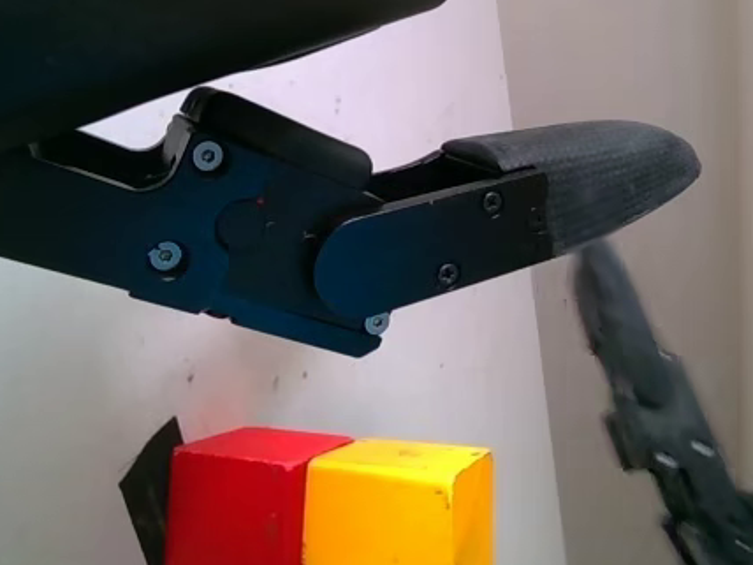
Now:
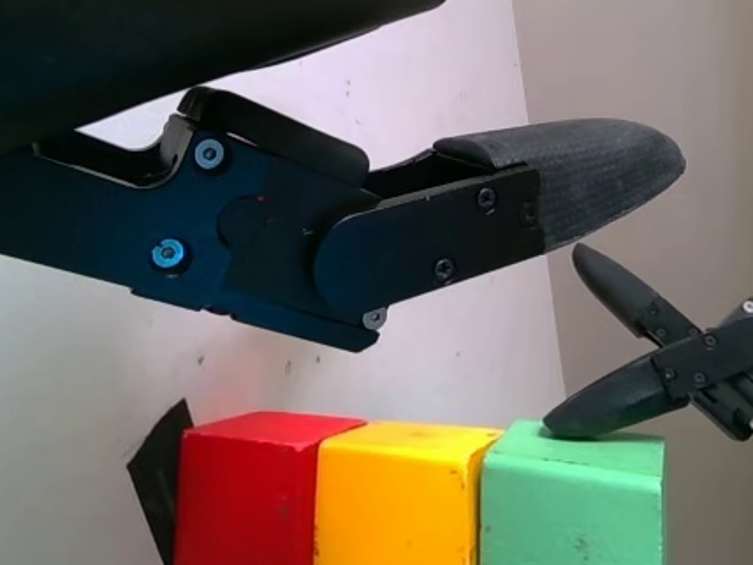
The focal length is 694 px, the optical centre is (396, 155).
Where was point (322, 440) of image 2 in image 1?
[311, 459]
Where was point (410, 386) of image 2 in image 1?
[396, 397]
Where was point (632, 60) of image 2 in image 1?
[617, 73]
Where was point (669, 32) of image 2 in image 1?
[653, 46]
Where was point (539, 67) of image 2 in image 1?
[525, 79]
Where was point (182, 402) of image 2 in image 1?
[172, 420]
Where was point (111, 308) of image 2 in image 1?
[104, 329]
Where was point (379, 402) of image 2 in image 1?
[365, 414]
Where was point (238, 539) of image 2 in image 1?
[227, 557]
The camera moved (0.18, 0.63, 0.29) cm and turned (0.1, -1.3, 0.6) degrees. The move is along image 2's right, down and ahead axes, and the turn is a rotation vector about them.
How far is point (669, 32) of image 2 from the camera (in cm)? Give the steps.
In image 1: (653, 46)
Lens distortion: small
Without the rotation = (653, 46) rotated by (-0.1, 1.3, -0.6) degrees = (670, 44)
Disparity in y = 44 − 32 = 12 px
Pixels from centre = 44 − 155 = -111 px
Depth = (focal length × move down − pixels from centre × move ahead) ÷ disparity = (694 × 0.63 − (-111) × 0.29) ÷ 12 = (437.22 − (-32.19)) ÷ 12 = 469.41 ÷ 12 = 39.1 cm
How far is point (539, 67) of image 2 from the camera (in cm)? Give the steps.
In image 1: (525, 79)
Lens distortion: small
Without the rotation = (525, 79) rotated by (-0.1, 1.3, -0.6) degrees = (541, 78)
Disparity in y = 78 − 67 = 11 px
Pixels from centre = 78 − 155 = -77 px
Depth = (focal length × move down − pixels from centre × move ahead) ÷ disparity = (694 × 0.63 − (-77) × 0.29) ÷ 11 = (437.22 − (-22.33)) ÷ 11 = 459.55 ÷ 11 = 41.8 cm
